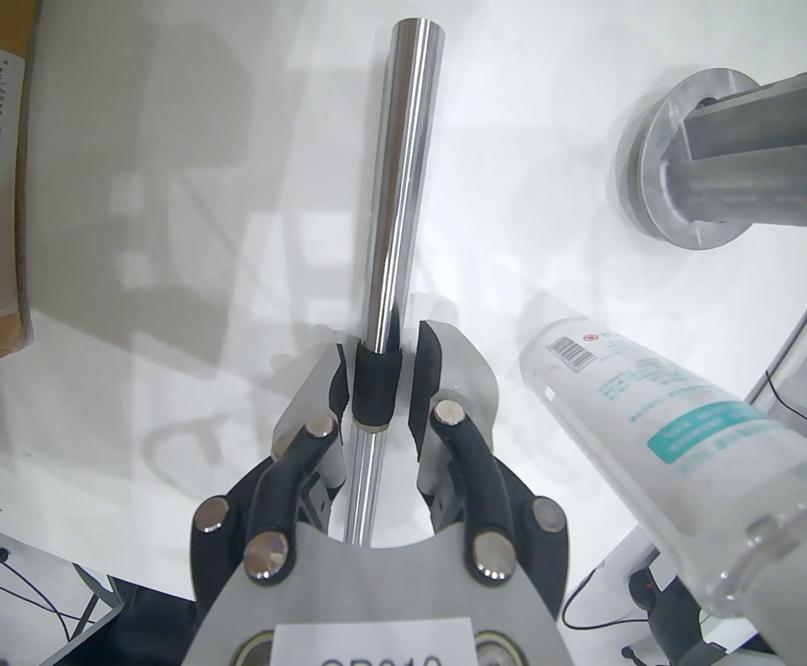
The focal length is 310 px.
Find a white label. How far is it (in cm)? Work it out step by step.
Location: (424, 641)
Opposite edges: (273, 642), (474, 642)
Apparent size = 474 - 273 = 201 px
True size ≈ 3.1 cm
Distance = focal length × true size / apparent size = 310 × 3.1 / 201 = 4.8 cm
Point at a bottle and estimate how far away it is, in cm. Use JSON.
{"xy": [710, 475], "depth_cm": 5.5}
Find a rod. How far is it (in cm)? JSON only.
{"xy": [416, 49], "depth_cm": 8.2}
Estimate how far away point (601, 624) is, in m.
1.186
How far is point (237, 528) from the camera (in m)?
0.066
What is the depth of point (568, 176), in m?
0.103
